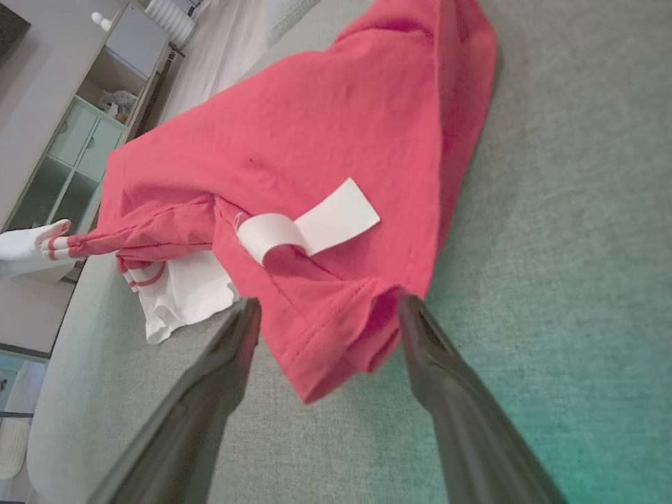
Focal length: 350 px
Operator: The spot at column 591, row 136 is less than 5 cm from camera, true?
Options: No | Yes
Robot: No
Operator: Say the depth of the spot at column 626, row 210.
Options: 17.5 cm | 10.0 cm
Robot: 10.0 cm
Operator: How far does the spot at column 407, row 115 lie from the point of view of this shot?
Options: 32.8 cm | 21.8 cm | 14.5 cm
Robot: 14.5 cm
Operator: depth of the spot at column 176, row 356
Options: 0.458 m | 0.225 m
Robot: 0.225 m
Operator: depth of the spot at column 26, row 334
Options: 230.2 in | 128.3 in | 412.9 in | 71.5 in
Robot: 71.5 in
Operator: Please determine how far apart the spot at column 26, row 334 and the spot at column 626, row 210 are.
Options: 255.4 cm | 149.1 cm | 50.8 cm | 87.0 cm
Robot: 255.4 cm
